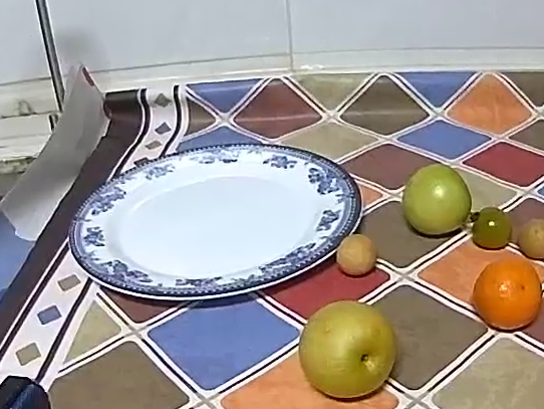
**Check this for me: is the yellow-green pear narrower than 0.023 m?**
no

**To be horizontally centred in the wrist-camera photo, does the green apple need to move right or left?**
left

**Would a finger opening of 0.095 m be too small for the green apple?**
no

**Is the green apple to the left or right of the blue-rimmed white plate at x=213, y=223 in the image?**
right

